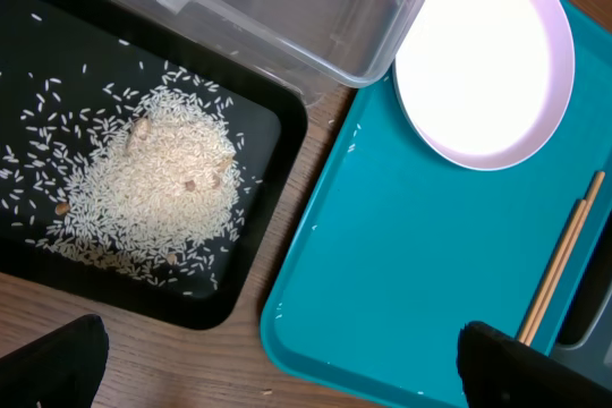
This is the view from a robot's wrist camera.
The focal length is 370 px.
Q1. How much more must the gripper move forward for its fingers to be level with the white bowl at pixel column 485, row 60?
1: 11.7 inches 2: 25.0 inches
A1. 1

Q2. Aligning with the white bowl at pixel column 485, row 60. Lateral correction? Vertical correction?
1: 7.4 inches right; 1.7 inches up 2: 7.4 inches left; 1.7 inches down 3: 7.4 inches left; 1.7 inches up 4: 7.4 inches right; 1.7 inches down
A2. 1

